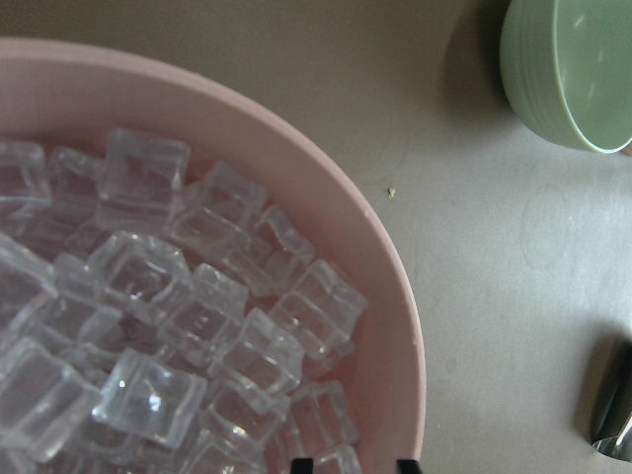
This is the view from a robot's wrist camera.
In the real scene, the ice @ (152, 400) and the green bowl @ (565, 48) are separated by 35 cm, point to point.
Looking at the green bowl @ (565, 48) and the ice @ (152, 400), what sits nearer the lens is the ice.
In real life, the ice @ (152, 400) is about 3 cm long.
